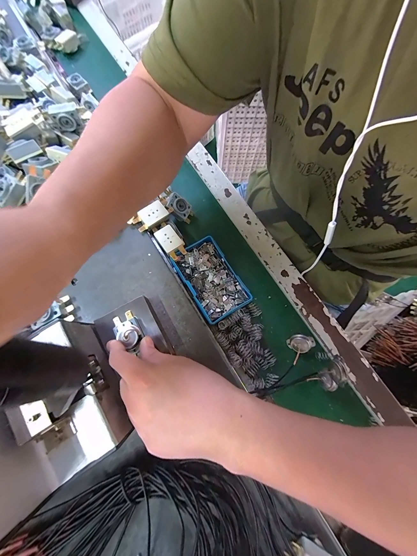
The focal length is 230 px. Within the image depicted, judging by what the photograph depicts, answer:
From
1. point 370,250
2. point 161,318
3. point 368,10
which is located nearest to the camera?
point 368,10

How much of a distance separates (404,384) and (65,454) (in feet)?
2.876

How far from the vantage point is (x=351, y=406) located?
0.299m

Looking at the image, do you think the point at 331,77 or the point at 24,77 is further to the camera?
the point at 24,77

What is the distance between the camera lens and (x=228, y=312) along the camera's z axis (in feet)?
1.007

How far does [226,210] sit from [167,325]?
0.685ft

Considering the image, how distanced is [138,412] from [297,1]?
336 mm

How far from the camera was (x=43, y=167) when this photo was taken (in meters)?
0.296

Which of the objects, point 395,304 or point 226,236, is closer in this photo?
point 226,236

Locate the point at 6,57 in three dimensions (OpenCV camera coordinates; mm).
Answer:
(-334, -365, 372)

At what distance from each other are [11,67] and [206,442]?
0.622 metres

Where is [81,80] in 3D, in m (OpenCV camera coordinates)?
(-0.240, -0.372, 0.424)

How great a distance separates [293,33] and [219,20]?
61mm

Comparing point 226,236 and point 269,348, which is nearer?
point 269,348

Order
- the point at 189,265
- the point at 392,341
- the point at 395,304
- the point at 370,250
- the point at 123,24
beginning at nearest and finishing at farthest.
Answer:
the point at 370,250 < the point at 189,265 < the point at 392,341 < the point at 395,304 < the point at 123,24

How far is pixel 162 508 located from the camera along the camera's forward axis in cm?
24.5

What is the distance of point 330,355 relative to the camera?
310 mm

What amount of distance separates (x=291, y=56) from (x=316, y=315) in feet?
0.963

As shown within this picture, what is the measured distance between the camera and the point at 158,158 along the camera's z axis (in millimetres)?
210

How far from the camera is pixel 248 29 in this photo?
0.176 m

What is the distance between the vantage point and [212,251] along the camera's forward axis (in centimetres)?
33.6

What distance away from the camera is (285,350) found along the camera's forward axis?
1.050ft

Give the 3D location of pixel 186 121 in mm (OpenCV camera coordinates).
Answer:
(-23, -167, 240)
